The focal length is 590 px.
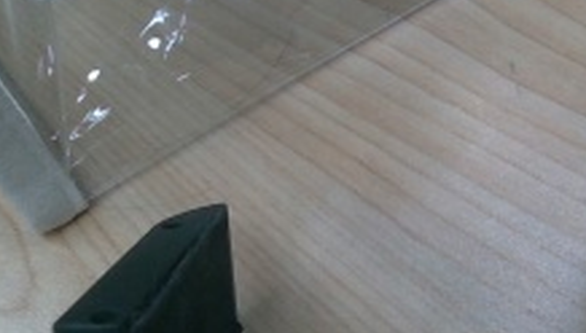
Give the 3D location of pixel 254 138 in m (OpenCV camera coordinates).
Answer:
(-0.008, -0.006, 0.128)

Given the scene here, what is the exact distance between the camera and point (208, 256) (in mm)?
80

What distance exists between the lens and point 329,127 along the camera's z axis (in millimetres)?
127

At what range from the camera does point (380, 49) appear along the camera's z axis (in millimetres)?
138

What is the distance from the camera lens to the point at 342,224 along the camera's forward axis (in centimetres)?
11.4

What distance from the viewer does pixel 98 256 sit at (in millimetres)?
118

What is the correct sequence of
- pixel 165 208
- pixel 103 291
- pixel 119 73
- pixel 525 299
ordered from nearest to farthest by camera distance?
pixel 103 291 → pixel 525 299 → pixel 165 208 → pixel 119 73

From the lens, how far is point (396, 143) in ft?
0.402

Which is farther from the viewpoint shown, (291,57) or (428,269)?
(291,57)

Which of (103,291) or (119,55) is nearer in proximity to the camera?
(103,291)

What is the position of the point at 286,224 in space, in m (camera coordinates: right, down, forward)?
(-0.001, 0.011, 0.116)

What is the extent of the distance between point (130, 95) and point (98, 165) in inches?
0.74

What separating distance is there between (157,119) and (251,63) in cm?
2.5

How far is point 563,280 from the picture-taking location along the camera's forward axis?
0.101 m

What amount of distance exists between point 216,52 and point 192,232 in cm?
7.2

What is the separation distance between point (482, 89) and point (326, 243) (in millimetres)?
50

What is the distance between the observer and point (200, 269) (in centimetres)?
7.7

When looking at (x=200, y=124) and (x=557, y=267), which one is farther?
(x=200, y=124)

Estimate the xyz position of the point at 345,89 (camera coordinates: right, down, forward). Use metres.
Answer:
(0.012, -0.017, 0.132)

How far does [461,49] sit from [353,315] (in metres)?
0.069

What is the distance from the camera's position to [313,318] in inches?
4.12

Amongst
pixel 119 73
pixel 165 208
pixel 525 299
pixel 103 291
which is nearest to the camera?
pixel 103 291

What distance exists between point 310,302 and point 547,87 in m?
0.071
